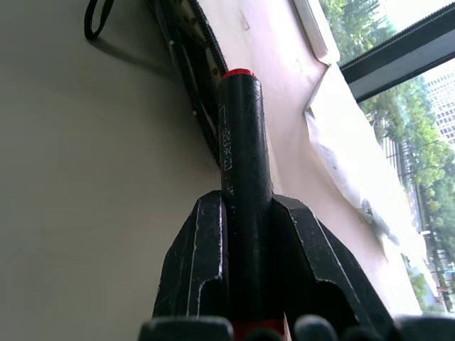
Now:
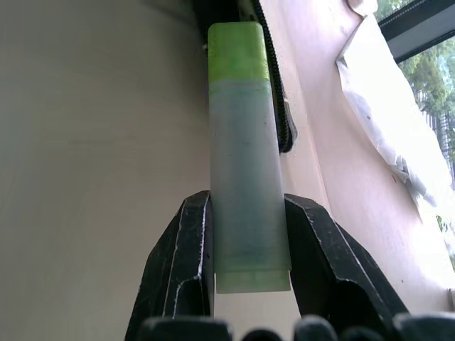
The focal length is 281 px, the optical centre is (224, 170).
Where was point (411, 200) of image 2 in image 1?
[376, 241]
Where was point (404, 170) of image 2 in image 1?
[368, 212]
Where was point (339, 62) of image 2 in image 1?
[306, 113]
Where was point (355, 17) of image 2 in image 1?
[320, 66]
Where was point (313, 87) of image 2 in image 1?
[282, 138]
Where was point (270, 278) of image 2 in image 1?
out of view
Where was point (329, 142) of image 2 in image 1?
[298, 191]
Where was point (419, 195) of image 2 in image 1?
[384, 235]
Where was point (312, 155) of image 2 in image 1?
hidden
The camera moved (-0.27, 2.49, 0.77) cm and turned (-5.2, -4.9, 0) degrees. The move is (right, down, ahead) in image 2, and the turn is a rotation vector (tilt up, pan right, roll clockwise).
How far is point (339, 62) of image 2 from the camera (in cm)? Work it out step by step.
Match in image 1: (306, 113)
Lens distortion: small
With the camera's turn undone = (306, 113) rotated by (5.2, 4.9, 0) degrees = (335, 84)
Parallax in y = 84 - 62 = 22 px
Pixels from centre = 84 - 170 = -86 px
Depth = (focal length * move down - pixels from centre * move ahead) / parallax = (281 * 2.49 - (-86) * 0.77) / 22 = (699.69 - (-66.22)) / 22 = 765.91 / 22 = 34.8 cm
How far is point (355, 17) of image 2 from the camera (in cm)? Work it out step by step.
Match in image 1: (320, 66)
Lens distortion: small
With the camera's turn undone = (320, 66) rotated by (5.2, 4.9, 0) degrees = (352, 32)
Parallax in y = 32 - 17 = 15 px
Pixels from centre = 32 - 170 = -138 px
Depth = (focal length * move down - pixels from centre * move ahead) / parallax = (281 * 2.49 - (-138) * 0.77) / 15 = (699.69 - (-106.26)) / 15 = 805.95 / 15 = 53.7 cm
